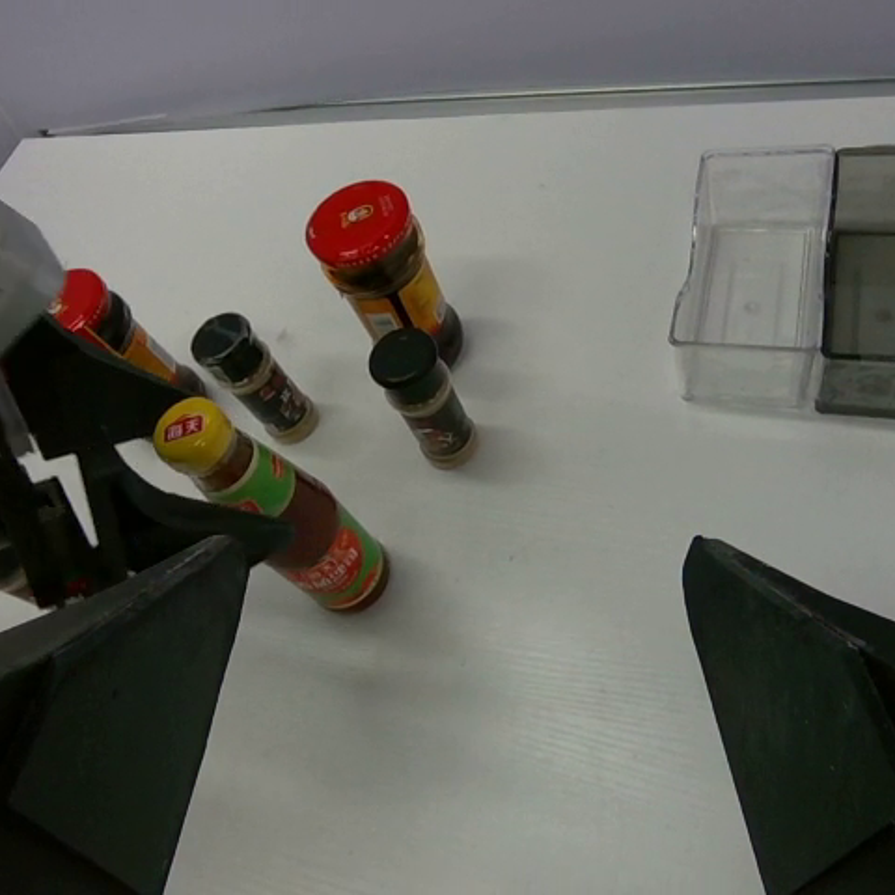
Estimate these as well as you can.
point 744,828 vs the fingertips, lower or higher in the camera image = lower
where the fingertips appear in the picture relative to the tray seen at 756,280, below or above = below
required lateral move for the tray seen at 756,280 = right
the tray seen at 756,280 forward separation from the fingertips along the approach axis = 329 mm
